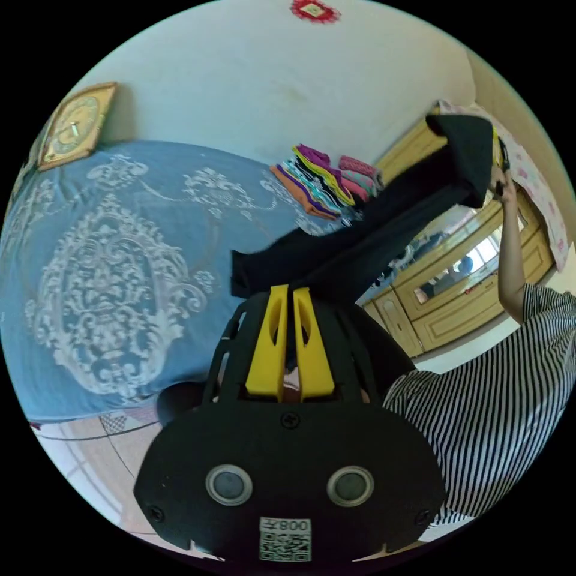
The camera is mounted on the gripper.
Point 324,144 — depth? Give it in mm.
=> 996 mm
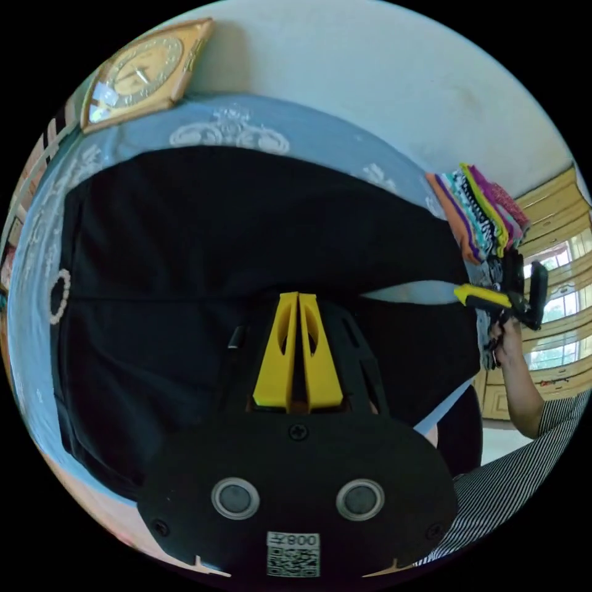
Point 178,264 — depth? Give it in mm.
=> 163 mm
